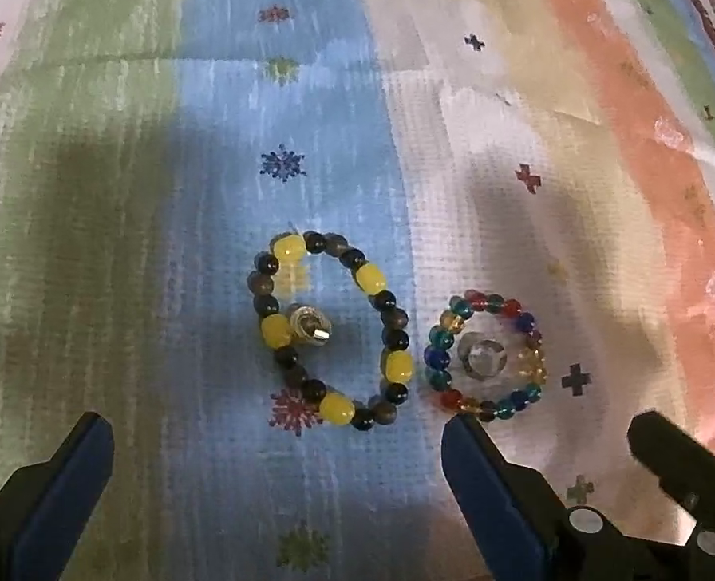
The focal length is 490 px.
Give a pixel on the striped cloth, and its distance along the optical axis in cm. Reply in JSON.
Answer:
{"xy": [108, 124], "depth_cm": 20.8}

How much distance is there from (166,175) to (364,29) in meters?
0.16

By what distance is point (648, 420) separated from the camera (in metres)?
0.14

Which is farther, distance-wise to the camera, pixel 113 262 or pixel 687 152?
pixel 687 152

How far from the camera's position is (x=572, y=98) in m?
0.31

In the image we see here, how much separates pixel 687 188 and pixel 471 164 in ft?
0.73

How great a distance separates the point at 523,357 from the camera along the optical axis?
0.23 meters

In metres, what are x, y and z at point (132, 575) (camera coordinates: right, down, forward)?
(-0.080, 0.108, 0.147)

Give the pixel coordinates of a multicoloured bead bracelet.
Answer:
(488, 355)

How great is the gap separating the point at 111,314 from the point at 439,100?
0.21 metres

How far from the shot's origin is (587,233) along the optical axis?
0.27 meters

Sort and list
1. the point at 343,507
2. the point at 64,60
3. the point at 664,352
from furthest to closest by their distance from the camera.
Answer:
the point at 664,352 → the point at 64,60 → the point at 343,507

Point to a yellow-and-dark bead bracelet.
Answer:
(331, 340)

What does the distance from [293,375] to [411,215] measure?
0.10 m

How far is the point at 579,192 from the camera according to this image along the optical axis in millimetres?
278

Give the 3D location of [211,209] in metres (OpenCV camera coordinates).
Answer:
(-0.065, -0.037, 0.211)

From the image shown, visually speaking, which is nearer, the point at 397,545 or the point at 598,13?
the point at 397,545

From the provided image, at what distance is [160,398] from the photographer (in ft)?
0.58

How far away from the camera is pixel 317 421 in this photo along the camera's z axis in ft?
0.64

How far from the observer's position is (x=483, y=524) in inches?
3.53
